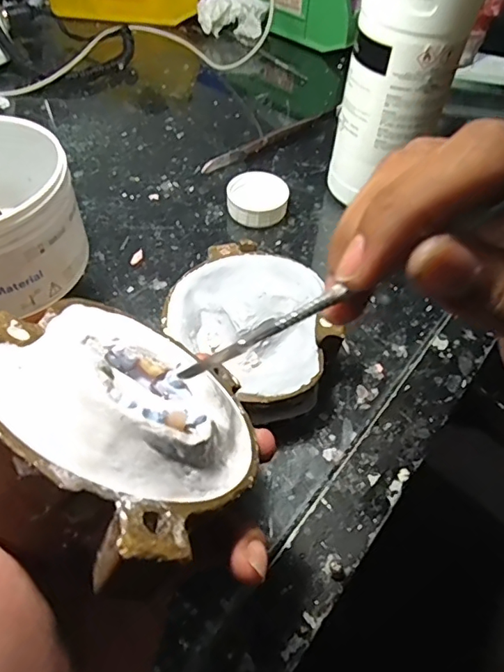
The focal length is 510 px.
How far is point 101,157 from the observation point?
1.389 feet

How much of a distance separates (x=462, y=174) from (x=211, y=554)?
0.193 metres

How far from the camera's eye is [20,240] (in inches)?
8.85

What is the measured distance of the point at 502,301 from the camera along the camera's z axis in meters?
0.129

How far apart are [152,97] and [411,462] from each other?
0.407 m

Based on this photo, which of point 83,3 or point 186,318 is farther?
point 83,3

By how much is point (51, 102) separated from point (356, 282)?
0.457 m

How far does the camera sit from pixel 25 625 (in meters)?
0.119

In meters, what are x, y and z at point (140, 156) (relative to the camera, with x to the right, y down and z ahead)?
(-0.093, -0.151, 0.429)

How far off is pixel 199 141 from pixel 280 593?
0.366m

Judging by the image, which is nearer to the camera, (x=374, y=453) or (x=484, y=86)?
(x=374, y=453)

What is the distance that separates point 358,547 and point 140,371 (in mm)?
138

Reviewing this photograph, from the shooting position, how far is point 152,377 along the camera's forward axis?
0.186 m

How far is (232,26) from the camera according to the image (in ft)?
1.882

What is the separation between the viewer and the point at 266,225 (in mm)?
372

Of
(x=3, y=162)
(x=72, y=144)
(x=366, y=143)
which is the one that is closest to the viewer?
(x=3, y=162)

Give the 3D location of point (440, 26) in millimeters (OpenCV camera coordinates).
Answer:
(106, -174, 286)

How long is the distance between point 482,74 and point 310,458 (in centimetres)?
46.1

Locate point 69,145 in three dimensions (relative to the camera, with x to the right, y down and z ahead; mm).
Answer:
(-155, -162, 431)

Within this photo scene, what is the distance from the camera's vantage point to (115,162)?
41.9 cm

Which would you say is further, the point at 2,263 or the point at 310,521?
the point at 310,521

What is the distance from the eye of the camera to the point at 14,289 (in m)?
0.237

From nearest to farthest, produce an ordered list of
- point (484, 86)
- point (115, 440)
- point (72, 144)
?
point (115, 440), point (72, 144), point (484, 86)
